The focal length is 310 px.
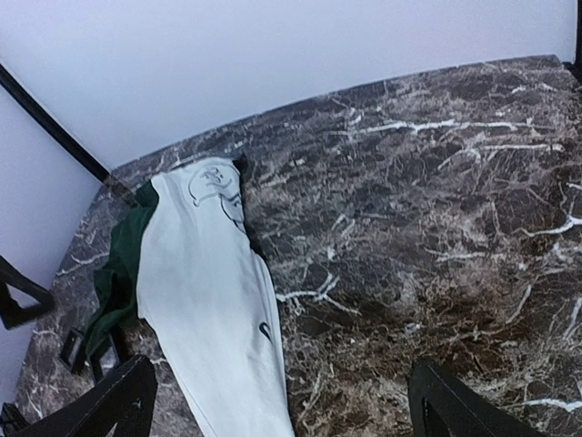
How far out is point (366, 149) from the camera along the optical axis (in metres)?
0.396

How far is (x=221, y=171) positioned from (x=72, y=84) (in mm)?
497

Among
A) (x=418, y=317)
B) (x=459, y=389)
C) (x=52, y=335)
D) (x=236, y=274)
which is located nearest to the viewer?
(x=459, y=389)

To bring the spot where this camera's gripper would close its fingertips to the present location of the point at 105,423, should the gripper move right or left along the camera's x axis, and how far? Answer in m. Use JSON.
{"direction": "left", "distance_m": 0.048}

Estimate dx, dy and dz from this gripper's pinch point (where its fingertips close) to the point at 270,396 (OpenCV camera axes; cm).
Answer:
(-1.2, 11.2, 16.4)

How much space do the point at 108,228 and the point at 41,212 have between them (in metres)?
0.279

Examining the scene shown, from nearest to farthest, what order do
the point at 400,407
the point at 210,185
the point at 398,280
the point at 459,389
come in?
the point at 459,389 → the point at 400,407 → the point at 398,280 → the point at 210,185

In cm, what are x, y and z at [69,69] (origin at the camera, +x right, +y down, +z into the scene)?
(-49.5, -34.7, 54.8)

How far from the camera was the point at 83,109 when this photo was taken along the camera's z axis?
0.653 m

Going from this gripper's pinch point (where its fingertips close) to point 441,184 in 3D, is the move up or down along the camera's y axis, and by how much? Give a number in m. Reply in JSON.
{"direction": "up", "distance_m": 0.090}

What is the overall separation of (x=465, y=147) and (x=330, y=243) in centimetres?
20.2

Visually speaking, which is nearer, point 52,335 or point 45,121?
point 52,335

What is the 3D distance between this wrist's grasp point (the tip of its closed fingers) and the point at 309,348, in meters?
0.200

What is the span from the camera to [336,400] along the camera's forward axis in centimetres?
23.8

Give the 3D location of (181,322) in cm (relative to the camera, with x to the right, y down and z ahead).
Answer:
(-12.1, 12.4, 34.5)

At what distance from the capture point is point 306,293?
31.6 cm

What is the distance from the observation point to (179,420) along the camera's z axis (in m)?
0.286

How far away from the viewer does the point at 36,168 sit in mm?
664

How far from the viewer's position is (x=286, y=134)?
49.9 cm

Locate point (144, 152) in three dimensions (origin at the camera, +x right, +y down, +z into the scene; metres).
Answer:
(-0.366, -0.176, 0.755)

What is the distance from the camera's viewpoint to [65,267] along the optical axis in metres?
0.634

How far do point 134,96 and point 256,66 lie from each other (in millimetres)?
300

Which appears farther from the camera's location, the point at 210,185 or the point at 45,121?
the point at 45,121

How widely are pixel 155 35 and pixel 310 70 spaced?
0.294m

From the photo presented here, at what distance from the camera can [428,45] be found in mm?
406

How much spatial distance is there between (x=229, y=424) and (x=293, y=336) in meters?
0.110
